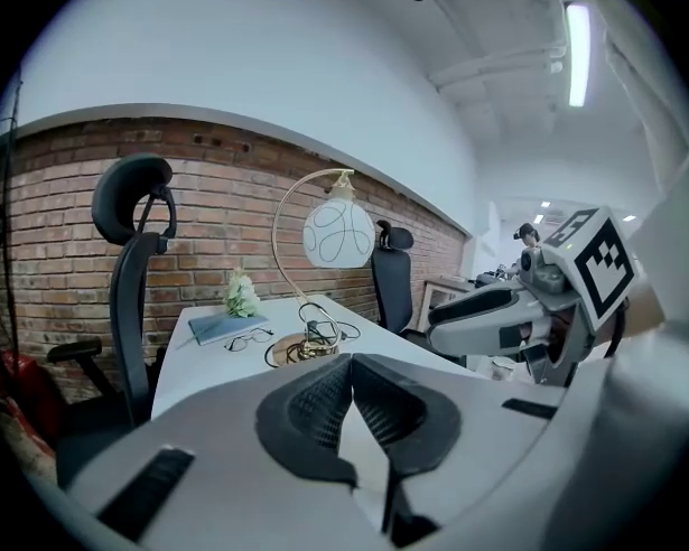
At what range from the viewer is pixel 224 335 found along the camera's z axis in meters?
0.376

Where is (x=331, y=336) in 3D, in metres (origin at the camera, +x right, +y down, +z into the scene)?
(-0.039, 0.173, 0.460)

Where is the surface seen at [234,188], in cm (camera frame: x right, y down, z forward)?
(-42.7, -33.3, 54.4)

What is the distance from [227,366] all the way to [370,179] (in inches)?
42.77

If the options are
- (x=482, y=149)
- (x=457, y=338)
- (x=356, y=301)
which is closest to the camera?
(x=457, y=338)

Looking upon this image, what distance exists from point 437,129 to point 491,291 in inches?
70.39

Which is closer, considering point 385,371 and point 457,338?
point 385,371

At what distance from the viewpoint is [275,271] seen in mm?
716

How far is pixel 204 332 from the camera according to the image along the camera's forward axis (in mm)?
368

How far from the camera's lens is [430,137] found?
105.1 centimetres

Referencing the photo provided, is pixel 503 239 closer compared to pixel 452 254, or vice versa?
pixel 452 254

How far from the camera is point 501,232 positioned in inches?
100.87

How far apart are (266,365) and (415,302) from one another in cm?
154.6

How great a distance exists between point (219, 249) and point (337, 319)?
523 mm

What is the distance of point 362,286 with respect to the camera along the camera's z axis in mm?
1073

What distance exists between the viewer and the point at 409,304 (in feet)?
3.466

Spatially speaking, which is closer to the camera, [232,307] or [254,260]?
[232,307]

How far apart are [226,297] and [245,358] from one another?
9.87 inches

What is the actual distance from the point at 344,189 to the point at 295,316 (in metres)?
0.447

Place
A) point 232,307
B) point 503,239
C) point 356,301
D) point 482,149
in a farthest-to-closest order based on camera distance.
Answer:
point 503,239, point 482,149, point 356,301, point 232,307

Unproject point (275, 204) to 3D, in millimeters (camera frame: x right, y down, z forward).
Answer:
(-297, -301, 656)

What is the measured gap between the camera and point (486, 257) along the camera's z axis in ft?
8.464

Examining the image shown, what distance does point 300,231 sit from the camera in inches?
29.69
